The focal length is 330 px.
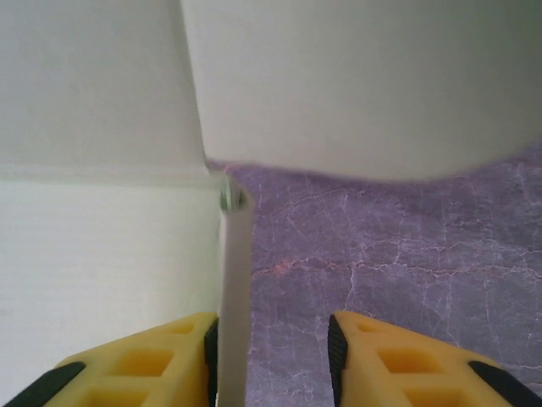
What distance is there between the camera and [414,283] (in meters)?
0.248

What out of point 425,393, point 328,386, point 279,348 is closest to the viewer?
point 425,393

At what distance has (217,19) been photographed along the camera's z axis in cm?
14.5

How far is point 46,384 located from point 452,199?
0.868ft

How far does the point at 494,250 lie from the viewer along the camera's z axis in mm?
234

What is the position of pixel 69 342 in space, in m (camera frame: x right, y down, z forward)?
(-0.084, 0.058, 0.134)

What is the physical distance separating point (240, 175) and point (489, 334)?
0.237m

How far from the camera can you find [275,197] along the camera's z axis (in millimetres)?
306

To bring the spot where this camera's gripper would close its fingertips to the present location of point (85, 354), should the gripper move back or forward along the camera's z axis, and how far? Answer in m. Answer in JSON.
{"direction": "back", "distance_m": 0.027}

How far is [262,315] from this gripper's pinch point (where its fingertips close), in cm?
20.2

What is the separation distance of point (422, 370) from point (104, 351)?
0.066 m

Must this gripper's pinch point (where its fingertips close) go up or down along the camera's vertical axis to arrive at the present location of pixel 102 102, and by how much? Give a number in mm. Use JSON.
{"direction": "up", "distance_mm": 80}

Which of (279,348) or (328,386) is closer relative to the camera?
(328,386)

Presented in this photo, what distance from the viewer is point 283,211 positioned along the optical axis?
0.300 meters

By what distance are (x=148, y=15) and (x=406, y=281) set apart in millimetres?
236

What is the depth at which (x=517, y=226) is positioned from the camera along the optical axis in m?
0.232

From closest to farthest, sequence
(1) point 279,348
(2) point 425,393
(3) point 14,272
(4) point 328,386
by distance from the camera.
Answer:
(2) point 425,393 < (3) point 14,272 < (4) point 328,386 < (1) point 279,348

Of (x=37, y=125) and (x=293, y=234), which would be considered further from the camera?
(x=293, y=234)

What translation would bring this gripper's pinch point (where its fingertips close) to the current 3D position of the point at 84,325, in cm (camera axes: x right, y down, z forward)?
(-7.9, 1.6, 4.3)

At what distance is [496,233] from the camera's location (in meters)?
0.236

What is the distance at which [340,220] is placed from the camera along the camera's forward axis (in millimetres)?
279

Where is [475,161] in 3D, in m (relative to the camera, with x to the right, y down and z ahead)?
(0.153, -0.030, 0.251)

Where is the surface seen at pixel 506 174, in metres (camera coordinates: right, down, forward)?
(0.171, -0.020, 0.243)

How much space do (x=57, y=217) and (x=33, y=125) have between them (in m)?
0.042

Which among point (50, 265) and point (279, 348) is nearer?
point (50, 265)

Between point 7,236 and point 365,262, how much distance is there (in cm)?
22.7

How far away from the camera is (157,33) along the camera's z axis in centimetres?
14.5
